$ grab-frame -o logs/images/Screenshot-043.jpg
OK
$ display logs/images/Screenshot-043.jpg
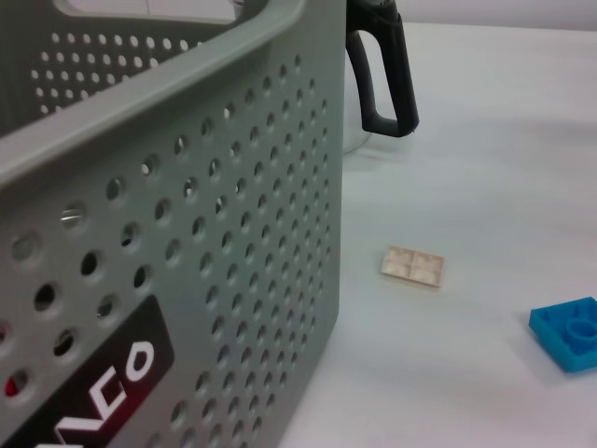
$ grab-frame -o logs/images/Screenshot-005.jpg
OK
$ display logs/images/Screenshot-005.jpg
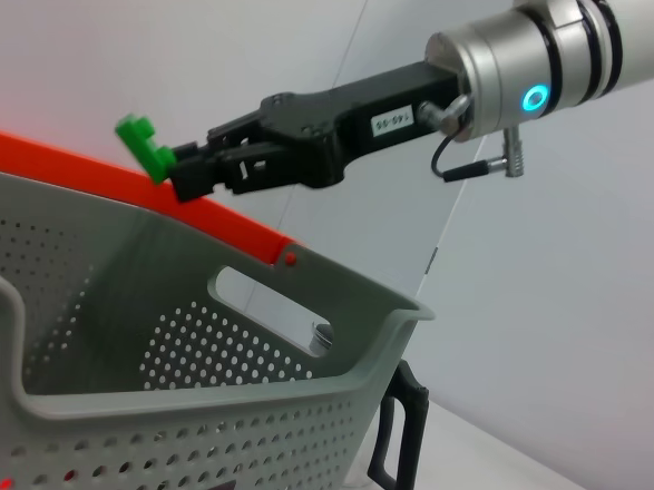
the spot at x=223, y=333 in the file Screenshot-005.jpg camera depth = 0.482 metres
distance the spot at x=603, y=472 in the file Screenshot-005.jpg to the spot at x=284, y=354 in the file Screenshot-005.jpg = 0.577 metres
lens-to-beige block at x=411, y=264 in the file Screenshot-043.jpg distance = 0.303 metres
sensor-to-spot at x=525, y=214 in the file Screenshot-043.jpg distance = 0.349 metres
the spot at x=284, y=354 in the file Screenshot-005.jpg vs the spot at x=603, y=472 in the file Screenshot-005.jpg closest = the spot at x=284, y=354 in the file Screenshot-005.jpg
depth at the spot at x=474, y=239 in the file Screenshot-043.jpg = 0.330 metres
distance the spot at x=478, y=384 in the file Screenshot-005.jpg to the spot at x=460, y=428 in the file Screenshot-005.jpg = 0.079 metres
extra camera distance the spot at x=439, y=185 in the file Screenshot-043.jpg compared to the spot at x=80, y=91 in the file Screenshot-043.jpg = 0.073 metres
